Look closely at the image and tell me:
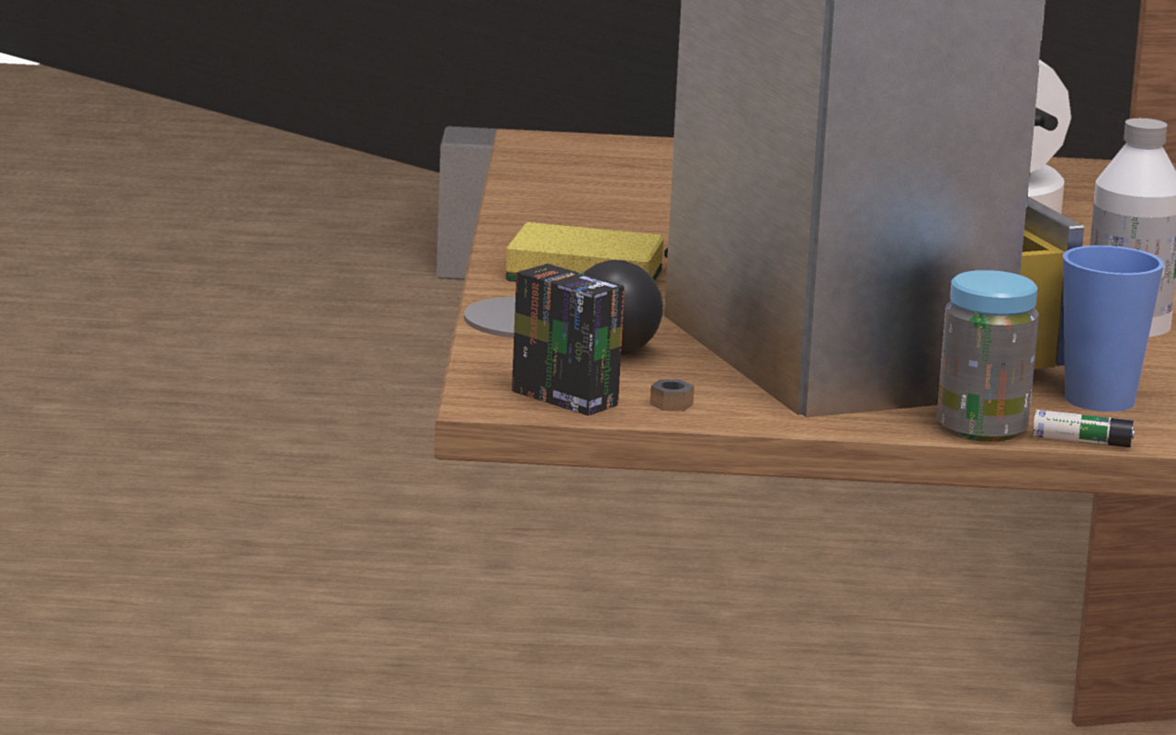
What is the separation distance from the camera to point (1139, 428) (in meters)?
2.36

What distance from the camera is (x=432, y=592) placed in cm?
449.0

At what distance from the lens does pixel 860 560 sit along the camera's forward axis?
183.56 inches

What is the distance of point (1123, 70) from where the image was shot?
543.5 cm

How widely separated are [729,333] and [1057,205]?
0.48 meters

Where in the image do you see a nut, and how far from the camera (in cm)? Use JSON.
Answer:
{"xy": [672, 395], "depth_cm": 234.4}

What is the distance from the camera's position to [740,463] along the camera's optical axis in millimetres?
2317

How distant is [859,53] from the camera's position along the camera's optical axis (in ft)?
7.47

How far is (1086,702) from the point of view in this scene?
4.16 meters

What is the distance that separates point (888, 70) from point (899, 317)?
173 millimetres

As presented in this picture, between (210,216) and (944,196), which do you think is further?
(210,216)

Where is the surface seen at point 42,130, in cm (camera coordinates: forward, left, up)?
(659.3, 102.8, 44.8)

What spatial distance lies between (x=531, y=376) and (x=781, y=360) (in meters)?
0.17

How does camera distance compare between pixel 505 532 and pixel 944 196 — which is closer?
pixel 944 196

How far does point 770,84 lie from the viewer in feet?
7.71

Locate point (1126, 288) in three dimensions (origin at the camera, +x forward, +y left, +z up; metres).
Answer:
(2.350, -0.362, 0.053)

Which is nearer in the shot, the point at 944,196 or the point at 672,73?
the point at 944,196

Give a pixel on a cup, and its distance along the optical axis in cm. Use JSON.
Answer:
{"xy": [1107, 323], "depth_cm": 236.1}

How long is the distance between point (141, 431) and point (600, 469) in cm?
66.4
